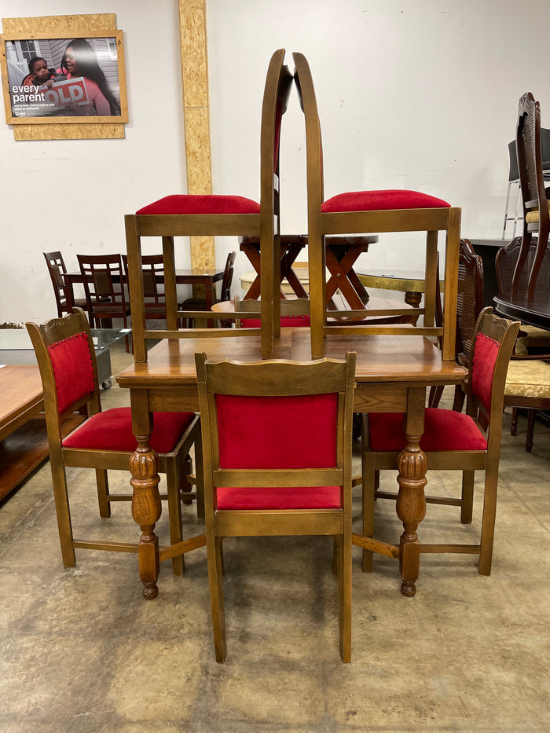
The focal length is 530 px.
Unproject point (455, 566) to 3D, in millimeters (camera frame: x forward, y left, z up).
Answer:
(1967, -668, -742)

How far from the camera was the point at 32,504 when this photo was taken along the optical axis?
246 centimetres

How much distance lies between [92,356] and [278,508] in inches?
42.6

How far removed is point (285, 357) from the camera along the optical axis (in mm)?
1756

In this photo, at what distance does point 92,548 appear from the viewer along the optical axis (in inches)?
75.0

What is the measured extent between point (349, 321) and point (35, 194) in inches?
184

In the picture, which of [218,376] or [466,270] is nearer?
[218,376]

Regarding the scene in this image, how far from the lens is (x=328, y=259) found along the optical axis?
310 cm

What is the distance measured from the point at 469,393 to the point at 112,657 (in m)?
1.53

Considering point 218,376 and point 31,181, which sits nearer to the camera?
point 218,376

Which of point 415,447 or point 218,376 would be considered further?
point 415,447

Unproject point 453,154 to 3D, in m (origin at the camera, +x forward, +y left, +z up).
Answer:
(5.80, -1.95, 2.32)

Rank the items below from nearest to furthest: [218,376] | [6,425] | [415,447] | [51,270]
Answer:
[218,376] → [415,447] → [6,425] → [51,270]

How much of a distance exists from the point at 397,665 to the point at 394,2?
6.19 m

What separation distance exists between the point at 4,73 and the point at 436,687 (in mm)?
6971

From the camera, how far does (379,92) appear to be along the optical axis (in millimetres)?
5730

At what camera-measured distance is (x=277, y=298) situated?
2.06 m

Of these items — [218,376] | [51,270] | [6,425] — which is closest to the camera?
[218,376]

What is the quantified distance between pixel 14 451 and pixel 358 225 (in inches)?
87.3

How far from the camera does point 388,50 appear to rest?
222 inches

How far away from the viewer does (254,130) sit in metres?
5.86

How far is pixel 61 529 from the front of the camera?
6.31 feet

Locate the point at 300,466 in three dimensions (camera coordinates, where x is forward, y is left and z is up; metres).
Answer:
(1.42, -0.07, -0.27)
